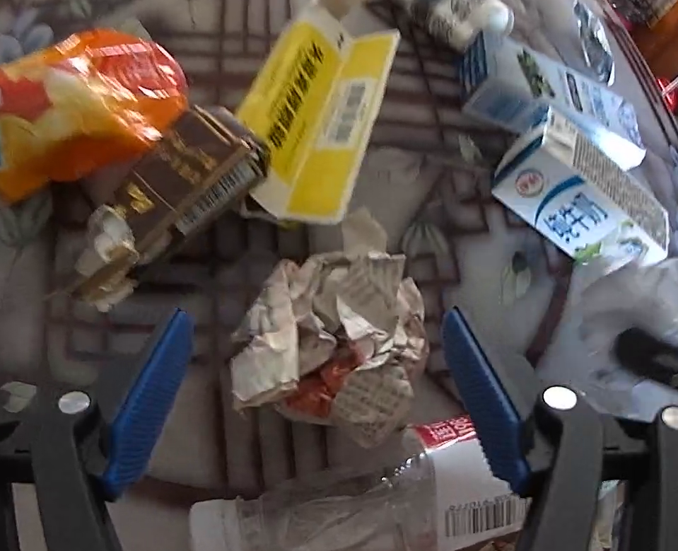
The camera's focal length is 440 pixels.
**Distance of the crumpled newspaper wad @ column 336, row 329 from the lens (metres)? Round it. Reply in plain English.**
About 0.14 meters from the camera.

**Distance of point column 381, row 44 from the lens (metres)? Round it. Reply in plain English.**
About 0.20 meters from the camera.

**Distance of point column 525, row 51 from the lens (metres)? Round it. Reply in plain English.**
About 0.24 meters from the camera.

**Distance of point column 149, row 75 from the lens (metres)? Round it. Reply in plain English.**
About 0.17 meters from the camera.

